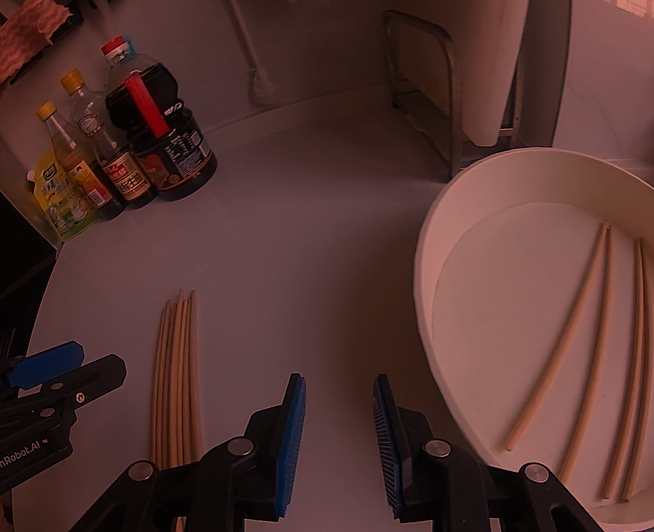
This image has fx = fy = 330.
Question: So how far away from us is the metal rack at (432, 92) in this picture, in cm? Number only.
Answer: 31.6

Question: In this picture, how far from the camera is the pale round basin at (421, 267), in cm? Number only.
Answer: 17.8

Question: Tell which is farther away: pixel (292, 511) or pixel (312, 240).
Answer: pixel (312, 240)

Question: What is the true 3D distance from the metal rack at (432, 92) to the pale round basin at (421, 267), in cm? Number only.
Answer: 24.9

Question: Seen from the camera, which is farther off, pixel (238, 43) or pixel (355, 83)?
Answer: pixel (355, 83)

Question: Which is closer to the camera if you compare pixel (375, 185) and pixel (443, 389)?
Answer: pixel (443, 389)

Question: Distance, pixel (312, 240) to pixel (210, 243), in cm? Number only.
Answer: 12.5

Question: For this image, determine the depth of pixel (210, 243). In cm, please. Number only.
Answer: 36.0

